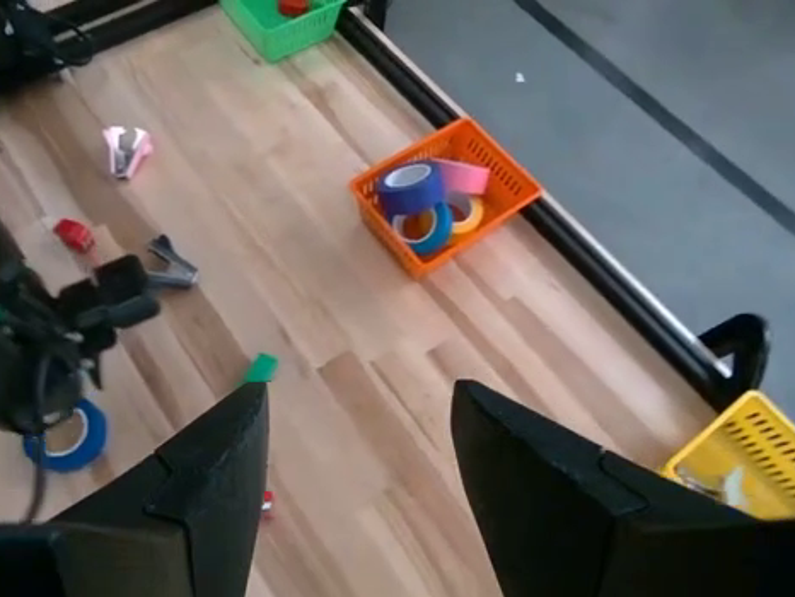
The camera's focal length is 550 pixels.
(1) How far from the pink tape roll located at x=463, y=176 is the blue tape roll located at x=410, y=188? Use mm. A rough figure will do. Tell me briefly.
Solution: Around 74 mm.
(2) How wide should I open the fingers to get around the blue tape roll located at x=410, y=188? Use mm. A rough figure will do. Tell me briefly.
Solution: About 57 mm, judging by the image.
